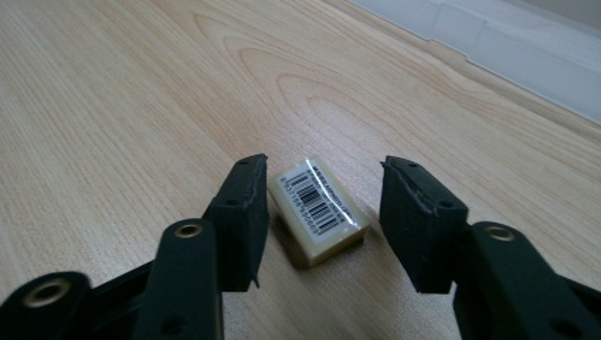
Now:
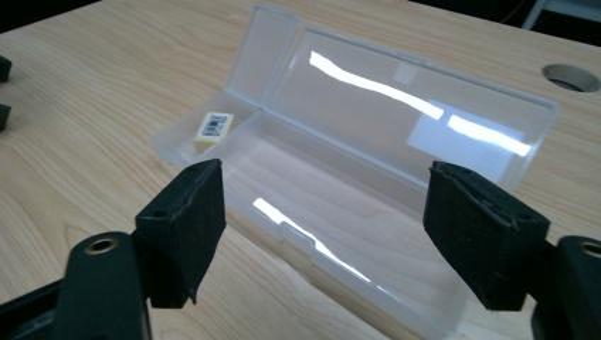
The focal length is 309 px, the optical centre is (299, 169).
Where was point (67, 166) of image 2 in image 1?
out of view
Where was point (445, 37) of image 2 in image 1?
out of view
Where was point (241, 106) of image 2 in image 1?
out of view
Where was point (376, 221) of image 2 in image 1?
[540, 34]
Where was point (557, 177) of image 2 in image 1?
out of view
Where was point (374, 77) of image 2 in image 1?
out of view
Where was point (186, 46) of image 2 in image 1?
out of view
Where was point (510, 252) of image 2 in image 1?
on the gripper
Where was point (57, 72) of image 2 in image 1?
out of view
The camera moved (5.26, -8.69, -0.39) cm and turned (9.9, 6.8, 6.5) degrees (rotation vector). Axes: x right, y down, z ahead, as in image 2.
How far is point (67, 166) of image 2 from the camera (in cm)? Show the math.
In image 1: out of view, so can't triangulate
Estimated depth ≈ 22.5 cm
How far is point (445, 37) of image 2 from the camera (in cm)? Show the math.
In image 1: out of view, so can't triangulate
Estimated depth ≈ 35.5 cm
